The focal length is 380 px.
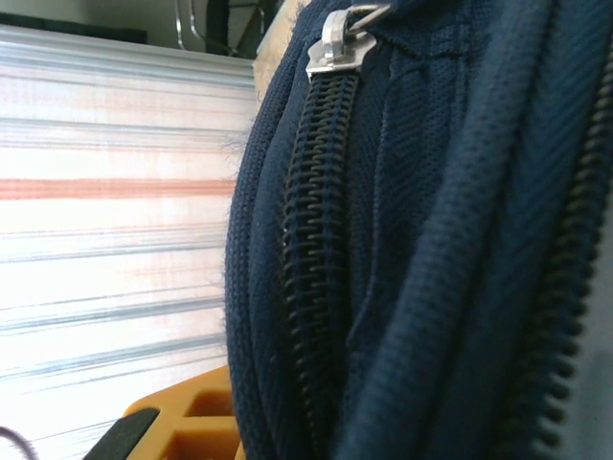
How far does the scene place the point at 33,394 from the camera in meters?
0.595

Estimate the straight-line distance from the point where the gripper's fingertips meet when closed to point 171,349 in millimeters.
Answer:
672

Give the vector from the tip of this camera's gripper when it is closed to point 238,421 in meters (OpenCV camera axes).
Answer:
(-0.011, -0.004, -0.037)

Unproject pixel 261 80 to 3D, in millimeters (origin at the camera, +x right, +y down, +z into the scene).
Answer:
(-84, -287, 732)

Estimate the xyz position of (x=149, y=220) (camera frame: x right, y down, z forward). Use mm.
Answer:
(-287, -13, 700)

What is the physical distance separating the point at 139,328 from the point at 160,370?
0.281ft

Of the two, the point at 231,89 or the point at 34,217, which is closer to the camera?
the point at 34,217

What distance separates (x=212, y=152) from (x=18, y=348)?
467 mm

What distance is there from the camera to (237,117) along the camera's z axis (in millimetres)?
790

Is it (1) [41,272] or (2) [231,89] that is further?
(2) [231,89]

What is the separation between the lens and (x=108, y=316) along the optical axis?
0.653 meters

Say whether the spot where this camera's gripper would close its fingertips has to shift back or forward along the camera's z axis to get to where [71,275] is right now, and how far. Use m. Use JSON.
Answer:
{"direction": "forward", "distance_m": 0.541}

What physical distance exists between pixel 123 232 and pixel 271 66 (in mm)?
400

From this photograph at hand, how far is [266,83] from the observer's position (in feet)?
2.295

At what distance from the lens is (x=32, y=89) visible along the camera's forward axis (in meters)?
0.631

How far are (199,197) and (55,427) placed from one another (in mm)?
451

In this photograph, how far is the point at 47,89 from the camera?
640 millimetres

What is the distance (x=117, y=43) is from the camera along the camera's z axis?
0.686 meters

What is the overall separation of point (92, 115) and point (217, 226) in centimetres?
29.9

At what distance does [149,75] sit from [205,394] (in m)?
0.771

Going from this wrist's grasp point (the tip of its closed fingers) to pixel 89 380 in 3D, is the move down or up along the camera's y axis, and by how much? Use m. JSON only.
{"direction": "down", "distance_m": 0.224}

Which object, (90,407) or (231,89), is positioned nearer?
(90,407)

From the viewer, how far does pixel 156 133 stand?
0.719 m

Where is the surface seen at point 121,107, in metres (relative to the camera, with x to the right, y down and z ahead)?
(-0.338, -0.221, 0.692)

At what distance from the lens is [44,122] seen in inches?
25.09
